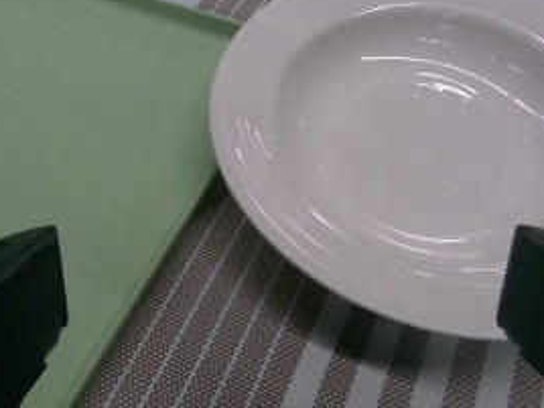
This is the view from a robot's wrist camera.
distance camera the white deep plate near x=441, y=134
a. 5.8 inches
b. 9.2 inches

b

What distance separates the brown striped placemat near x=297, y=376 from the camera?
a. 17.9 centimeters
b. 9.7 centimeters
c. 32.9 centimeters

a

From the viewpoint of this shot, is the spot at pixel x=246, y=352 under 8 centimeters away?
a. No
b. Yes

a

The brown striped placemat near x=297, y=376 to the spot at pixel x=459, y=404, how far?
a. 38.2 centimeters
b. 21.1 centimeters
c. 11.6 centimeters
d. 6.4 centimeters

d

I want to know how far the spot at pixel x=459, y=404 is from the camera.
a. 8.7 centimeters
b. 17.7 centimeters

b

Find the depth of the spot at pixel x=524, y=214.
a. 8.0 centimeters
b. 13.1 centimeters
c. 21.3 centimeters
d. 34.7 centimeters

c

